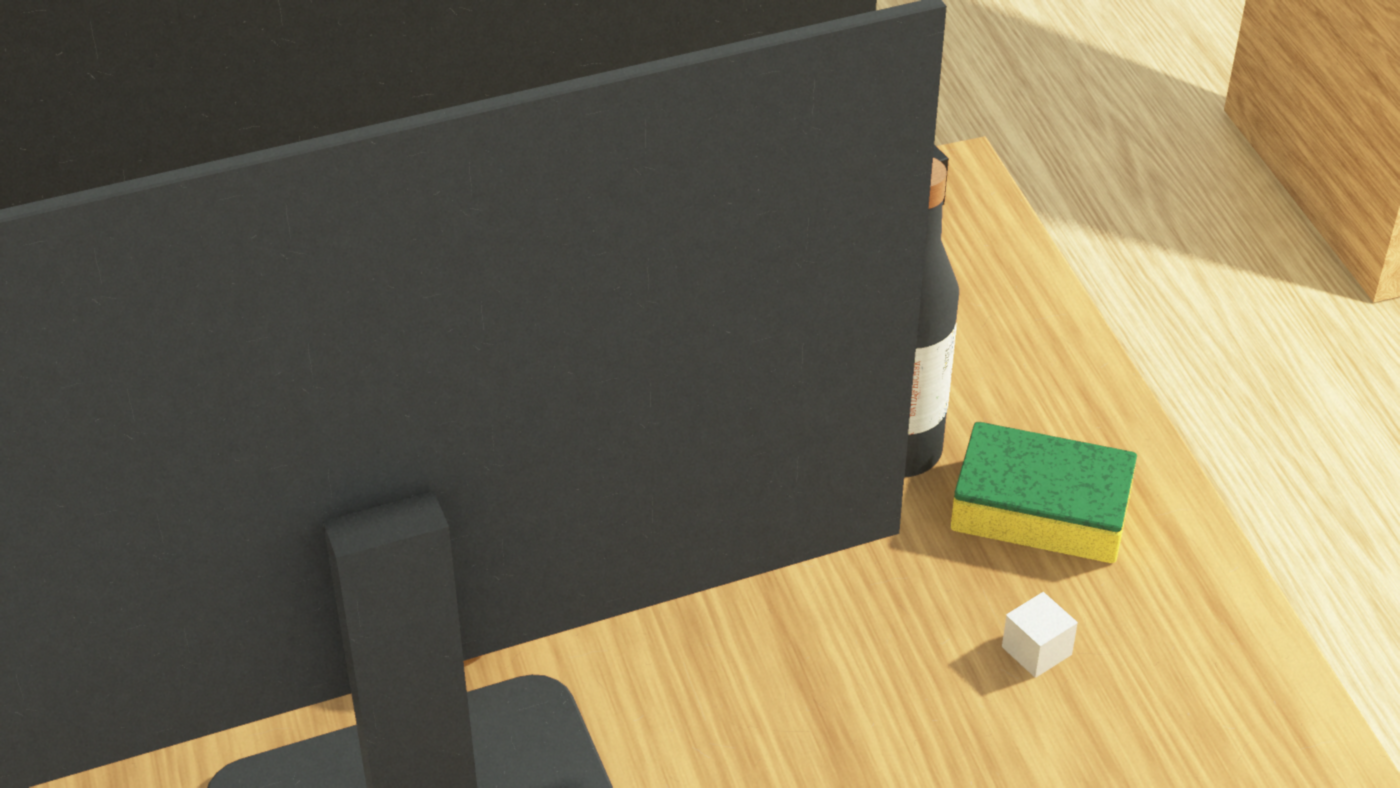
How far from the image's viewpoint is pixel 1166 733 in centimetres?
137.2

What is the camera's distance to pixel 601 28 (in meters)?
1.918

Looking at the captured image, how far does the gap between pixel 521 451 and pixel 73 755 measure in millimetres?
272

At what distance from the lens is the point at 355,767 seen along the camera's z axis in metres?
1.341

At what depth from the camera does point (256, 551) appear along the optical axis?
3.647 ft

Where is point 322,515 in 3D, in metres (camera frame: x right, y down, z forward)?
(-0.180, 0.058, 1.112)

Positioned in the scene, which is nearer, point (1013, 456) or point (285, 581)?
point (285, 581)

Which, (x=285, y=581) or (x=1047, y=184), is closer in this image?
(x=285, y=581)

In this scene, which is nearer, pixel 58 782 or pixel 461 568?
pixel 461 568

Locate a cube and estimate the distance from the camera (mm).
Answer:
[1039, 634], 1387 mm

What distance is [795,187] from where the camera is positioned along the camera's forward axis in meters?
1.083

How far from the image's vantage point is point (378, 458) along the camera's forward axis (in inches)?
43.32

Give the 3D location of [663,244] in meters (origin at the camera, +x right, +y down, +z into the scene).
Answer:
(-0.017, -0.069, 1.076)

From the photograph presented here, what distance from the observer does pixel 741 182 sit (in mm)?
1068

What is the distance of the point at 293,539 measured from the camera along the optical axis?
3.660 ft

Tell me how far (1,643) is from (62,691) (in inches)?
1.93

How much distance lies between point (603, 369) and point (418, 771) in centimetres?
25.8

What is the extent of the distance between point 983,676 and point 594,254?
46.5 centimetres
